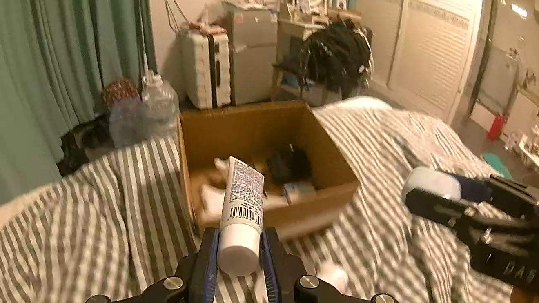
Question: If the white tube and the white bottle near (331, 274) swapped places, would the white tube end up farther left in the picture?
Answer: no

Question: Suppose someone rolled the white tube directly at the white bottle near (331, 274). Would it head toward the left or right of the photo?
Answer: right

